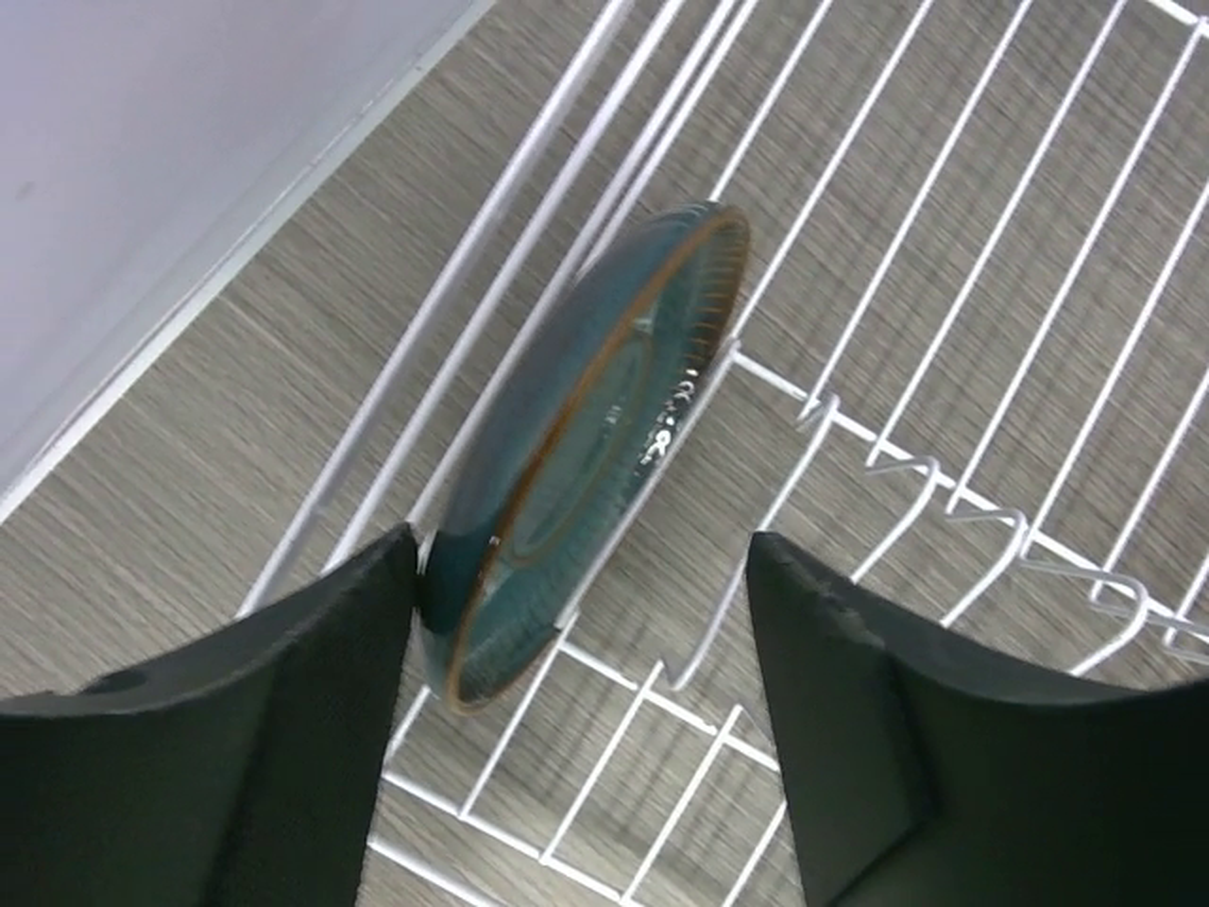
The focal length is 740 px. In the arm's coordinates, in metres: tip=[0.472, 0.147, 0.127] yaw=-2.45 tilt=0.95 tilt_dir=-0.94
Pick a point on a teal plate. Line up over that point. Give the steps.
Teal plate: pixel (526, 558)
Going straight down, the gripper lands at: (571, 537)
Error right in the picture ≈ -0.012 m
Error up in the picture ≈ -0.005 m
Picture right, in the arm's axes = (cos(yaw), sin(yaw)) = (cos(-2.45), sin(-2.45)) = (-0.770, -0.638)
Picture up, in the arm's axes = (-sin(yaw), cos(yaw)) = (0.638, -0.770)
Move = error right · picture right + error up · picture up = -0.012 · (-0.770, -0.638) + (-0.005) · (0.638, -0.770) = (0.006, 0.012) m
Goal = tip + move = (0.472, 0.147) + (0.006, 0.012) = (0.478, 0.159) m
Length of the move = √(0.006² + 0.012²) = 0.013 m
Already lined up (within 0.02 m)? 0.013 < 0.02, so yes
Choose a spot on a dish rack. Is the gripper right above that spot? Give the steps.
Dish rack: pixel (1098, 344)
Going straight down, the gripper lands at: (571, 537)
Error right in the picture ≈ 0.198 m
Error up in the picture ≈ 0.068 m
Picture right, in the arm's axes = (cos(yaw), sin(yaw)) = (cos(-2.45), sin(-2.45)) = (-0.770, -0.638)
Picture up, in the arm's axes = (-sin(yaw), cos(yaw)) = (0.638, -0.770)
Move = error right · picture right + error up · picture up = 0.198 · (-0.770, -0.638) + 0.068 · (0.638, -0.770) = (-0.109, -0.179) m
Goal = tip + move = (0.472, 0.147) + (-0.109, -0.179) = (0.363, -0.032) m
Length of the move = √((-0.109)² + (-0.179)²) = 0.210 m
Lined up (within 0.02 m)? 0.210 ≥ 0.02, so no
